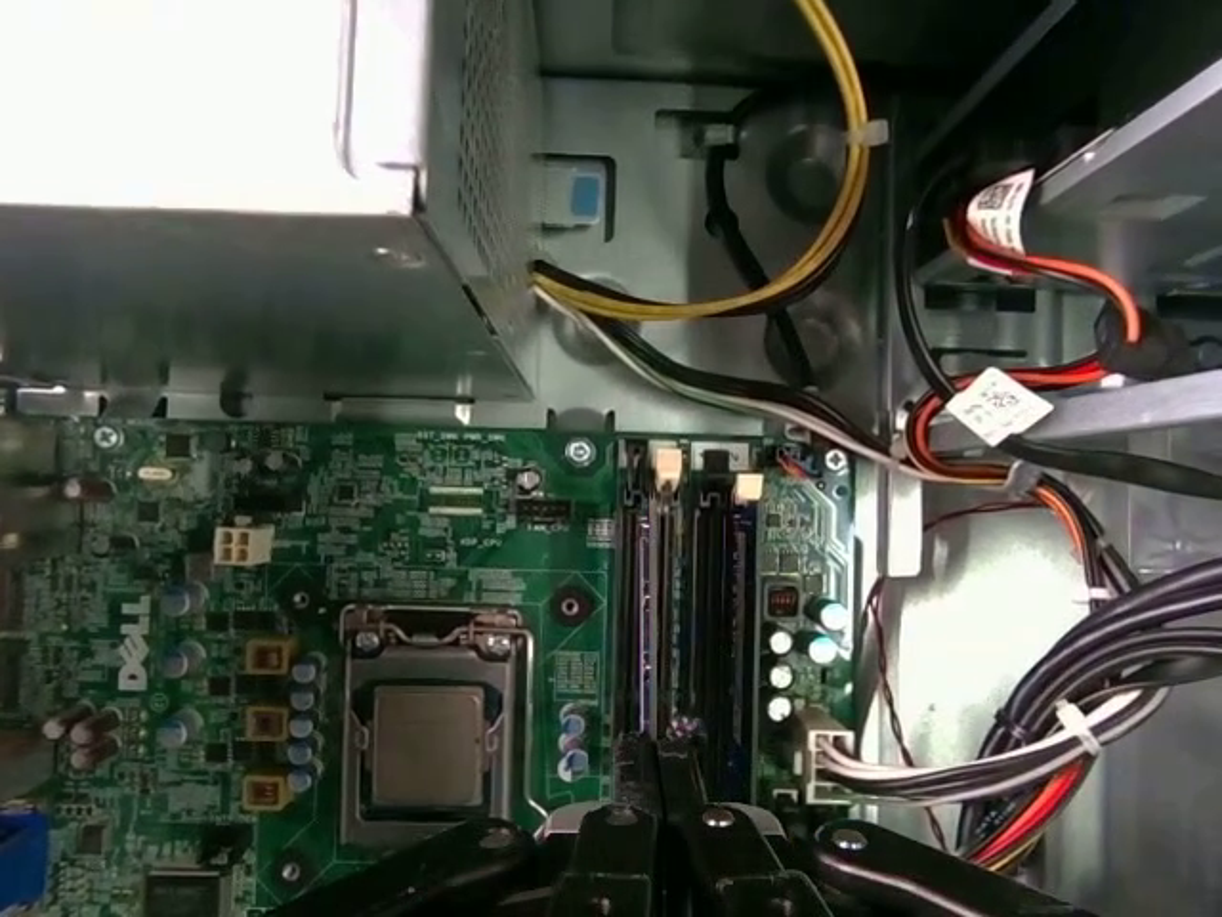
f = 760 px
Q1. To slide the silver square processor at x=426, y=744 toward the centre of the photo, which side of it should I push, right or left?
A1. left

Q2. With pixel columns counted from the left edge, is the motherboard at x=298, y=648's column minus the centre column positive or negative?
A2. negative

